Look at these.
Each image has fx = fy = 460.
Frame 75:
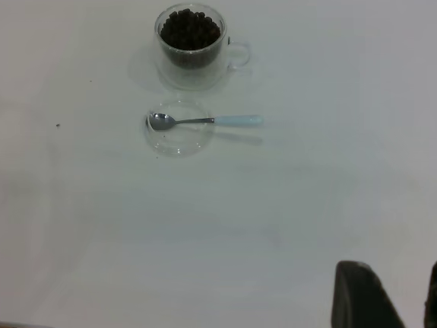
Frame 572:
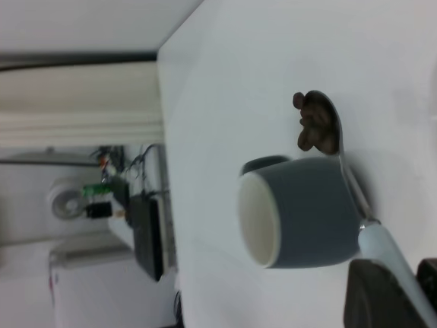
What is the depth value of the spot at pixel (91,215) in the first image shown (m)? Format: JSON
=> {"value_m": 0.509}
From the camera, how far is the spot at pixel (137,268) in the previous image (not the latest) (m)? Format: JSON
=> {"value_m": 0.479}
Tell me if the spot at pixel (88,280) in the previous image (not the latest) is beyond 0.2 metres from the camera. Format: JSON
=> {"value": true}
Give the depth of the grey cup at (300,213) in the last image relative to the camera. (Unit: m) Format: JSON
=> {"value_m": 0.337}
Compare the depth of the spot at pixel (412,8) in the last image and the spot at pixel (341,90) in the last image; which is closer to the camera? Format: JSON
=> {"value": "spot at pixel (412,8) in the last image"}
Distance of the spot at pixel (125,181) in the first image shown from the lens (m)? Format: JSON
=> {"value_m": 0.532}
